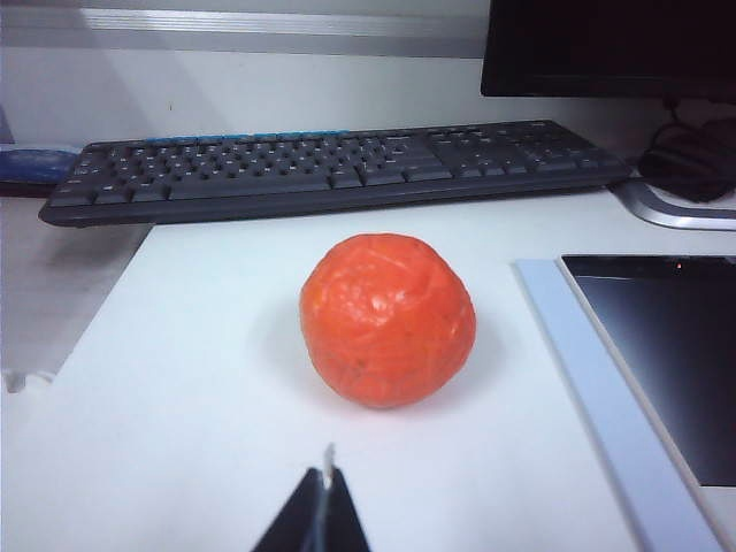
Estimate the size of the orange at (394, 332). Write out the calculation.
True span ≈ 7.3 cm
Edges: (324, 256), (444, 385)
Apparent span = sqrt((444 - 324)^2 + (385 - 256)^2) = 176 px
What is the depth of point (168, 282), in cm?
31.2
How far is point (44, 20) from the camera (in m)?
0.509
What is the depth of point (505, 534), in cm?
18.6
